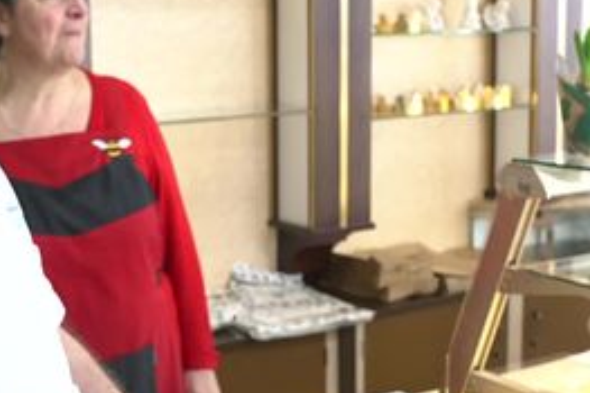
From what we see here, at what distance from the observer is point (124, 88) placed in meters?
2.25

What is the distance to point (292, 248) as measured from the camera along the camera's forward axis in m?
3.53

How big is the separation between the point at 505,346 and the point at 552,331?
0.61 feet

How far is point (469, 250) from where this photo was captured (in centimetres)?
406

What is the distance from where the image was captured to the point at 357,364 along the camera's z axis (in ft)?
11.0

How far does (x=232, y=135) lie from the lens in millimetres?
3472

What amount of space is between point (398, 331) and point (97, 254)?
1547mm

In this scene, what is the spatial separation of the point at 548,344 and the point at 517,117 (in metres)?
1.87

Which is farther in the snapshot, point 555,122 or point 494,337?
point 555,122

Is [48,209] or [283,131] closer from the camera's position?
[48,209]

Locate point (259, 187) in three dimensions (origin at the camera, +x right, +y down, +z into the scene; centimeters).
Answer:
(-12, -3, 353)

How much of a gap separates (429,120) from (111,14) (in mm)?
1278

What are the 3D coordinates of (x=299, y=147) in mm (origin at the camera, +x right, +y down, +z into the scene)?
(12, -152, 3365)

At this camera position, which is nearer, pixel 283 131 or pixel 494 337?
pixel 494 337

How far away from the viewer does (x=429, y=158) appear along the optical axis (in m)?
3.97

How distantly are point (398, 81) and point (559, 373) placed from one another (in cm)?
200

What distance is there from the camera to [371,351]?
133 inches

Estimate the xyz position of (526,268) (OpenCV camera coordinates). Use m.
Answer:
(0.37, 0.12, 1.84)

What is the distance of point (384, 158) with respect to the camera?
12.6 feet

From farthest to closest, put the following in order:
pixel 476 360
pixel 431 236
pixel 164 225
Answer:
pixel 431 236
pixel 164 225
pixel 476 360

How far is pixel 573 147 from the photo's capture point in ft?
6.31

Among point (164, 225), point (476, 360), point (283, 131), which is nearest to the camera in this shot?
point (476, 360)

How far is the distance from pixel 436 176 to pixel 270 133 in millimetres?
774
